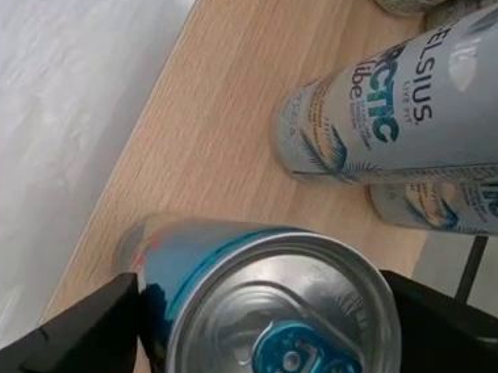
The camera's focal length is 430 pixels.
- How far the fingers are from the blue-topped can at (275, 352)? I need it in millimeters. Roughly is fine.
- Around 25 millimeters
